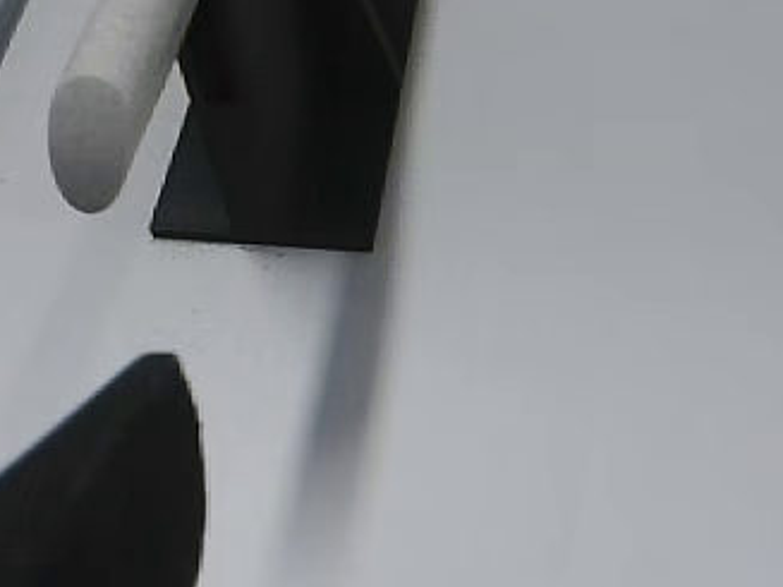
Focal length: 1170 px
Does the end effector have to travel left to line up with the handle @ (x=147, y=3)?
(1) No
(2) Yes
2
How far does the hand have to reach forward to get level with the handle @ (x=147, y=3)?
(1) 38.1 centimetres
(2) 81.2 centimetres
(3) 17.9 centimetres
3
